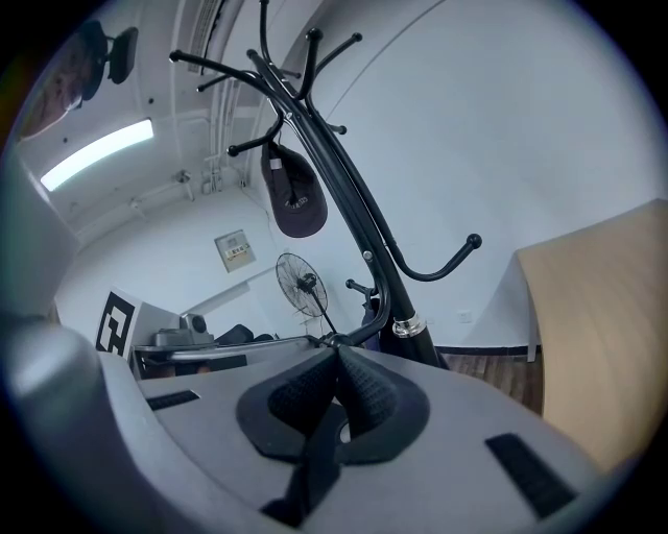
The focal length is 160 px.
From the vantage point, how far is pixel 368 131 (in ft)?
2.76

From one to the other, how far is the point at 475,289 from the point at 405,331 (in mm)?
975

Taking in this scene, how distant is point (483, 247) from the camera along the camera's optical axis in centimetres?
70.2

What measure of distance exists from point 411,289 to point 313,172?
1099mm

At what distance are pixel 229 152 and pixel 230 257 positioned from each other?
2427mm

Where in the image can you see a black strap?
[318, 458]

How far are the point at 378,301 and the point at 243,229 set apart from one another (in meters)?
2.71

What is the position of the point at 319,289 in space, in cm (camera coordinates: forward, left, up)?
(206.6, 24.4, -23.4)

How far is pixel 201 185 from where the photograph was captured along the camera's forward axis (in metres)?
1.86

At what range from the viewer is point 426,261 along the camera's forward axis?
99.9cm

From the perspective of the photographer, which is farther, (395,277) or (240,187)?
(240,187)

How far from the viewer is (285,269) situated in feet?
5.81

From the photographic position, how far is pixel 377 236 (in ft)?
0.66

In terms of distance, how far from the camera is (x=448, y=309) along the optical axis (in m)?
1.01

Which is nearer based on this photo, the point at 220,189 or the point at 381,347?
the point at 381,347

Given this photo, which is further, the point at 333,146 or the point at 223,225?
the point at 223,225

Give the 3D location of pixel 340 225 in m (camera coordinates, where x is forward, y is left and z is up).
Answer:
(1.448, -0.023, 0.432)

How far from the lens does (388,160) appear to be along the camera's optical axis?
33.87 inches
